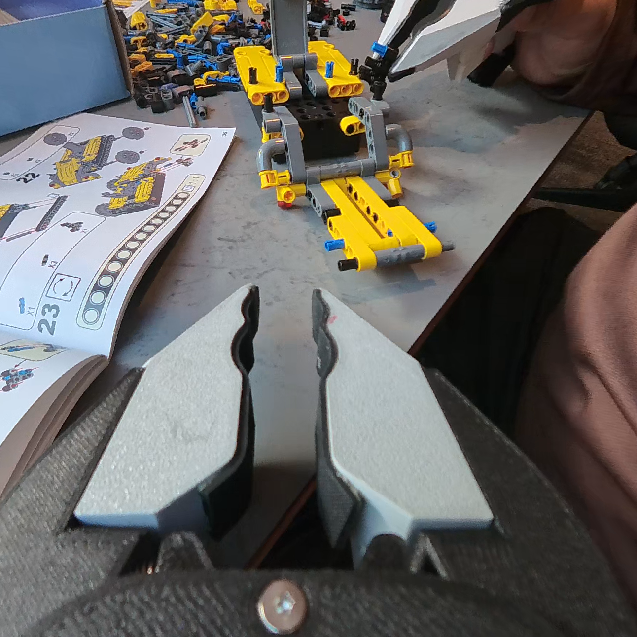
how far away is the spot at [546, 210] from the camera in this shot
=> ~400 millimetres.
I want to know how far the spot at [101, 225] is from the camera.
=> ~184 millimetres.
Say whether the spot at [634, 100] sits closer to the lens than the spot at [367, 3] does. Reply YES or NO.
=> YES.
What's the 3D distance the spot at [314, 250] to the spot at [634, 100]?
=> ~315 millimetres.
